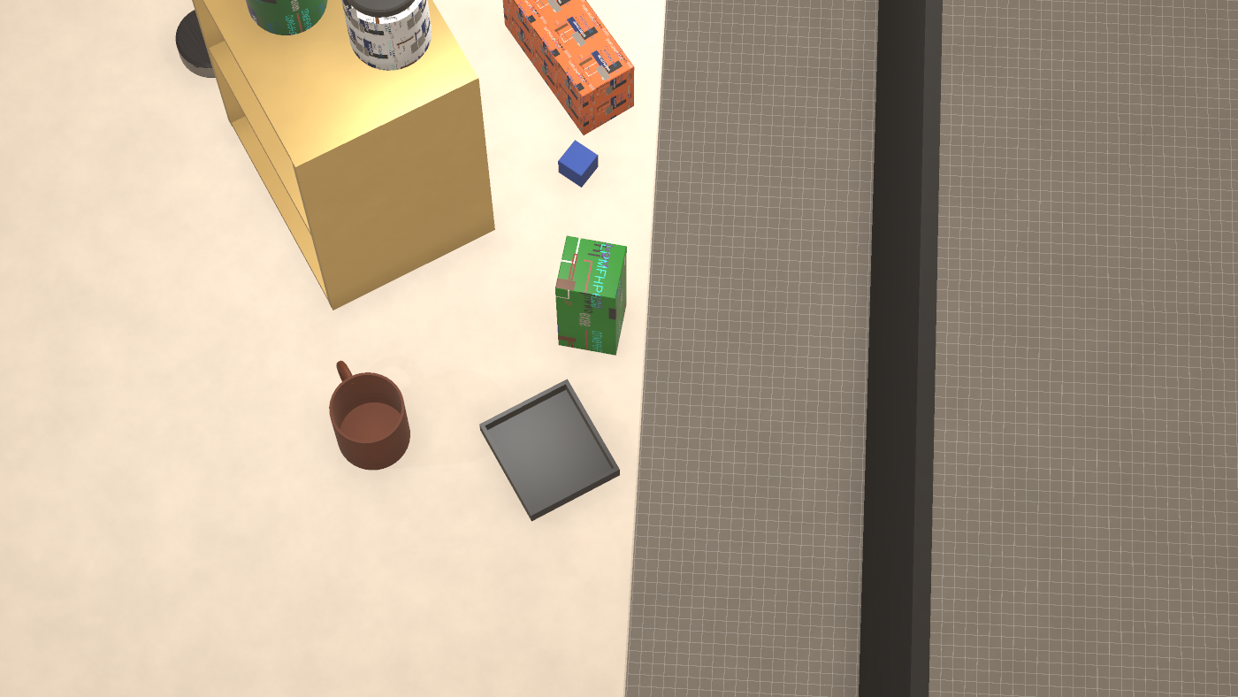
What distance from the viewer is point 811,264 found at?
4.06m

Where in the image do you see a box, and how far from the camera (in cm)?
(592,294), 313.9 cm

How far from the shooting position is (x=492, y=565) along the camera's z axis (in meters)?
3.21

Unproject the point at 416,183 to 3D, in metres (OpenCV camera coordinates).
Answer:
(-0.225, -0.184, 3.133)

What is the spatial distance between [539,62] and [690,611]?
34.45 inches

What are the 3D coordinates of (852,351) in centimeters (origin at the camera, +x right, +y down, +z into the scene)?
(33.3, 0.4, 401.0)

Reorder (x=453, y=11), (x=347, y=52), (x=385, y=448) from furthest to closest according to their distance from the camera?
(x=453, y=11), (x=385, y=448), (x=347, y=52)

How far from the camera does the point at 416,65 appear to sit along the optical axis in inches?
117.52

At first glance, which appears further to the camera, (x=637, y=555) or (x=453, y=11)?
(x=637, y=555)

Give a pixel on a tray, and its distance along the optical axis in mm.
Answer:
(549, 449), 3259 mm

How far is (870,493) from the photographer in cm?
381.1

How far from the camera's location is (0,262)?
3347mm

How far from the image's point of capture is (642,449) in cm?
395.8

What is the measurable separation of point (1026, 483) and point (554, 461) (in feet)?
3.09

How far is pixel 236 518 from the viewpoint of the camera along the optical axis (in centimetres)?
323.3

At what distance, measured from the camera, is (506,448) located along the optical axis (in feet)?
10.70

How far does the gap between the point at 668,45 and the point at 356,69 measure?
1260 millimetres

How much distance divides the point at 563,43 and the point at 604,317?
35.5cm

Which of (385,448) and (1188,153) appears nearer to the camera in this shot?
(385,448)
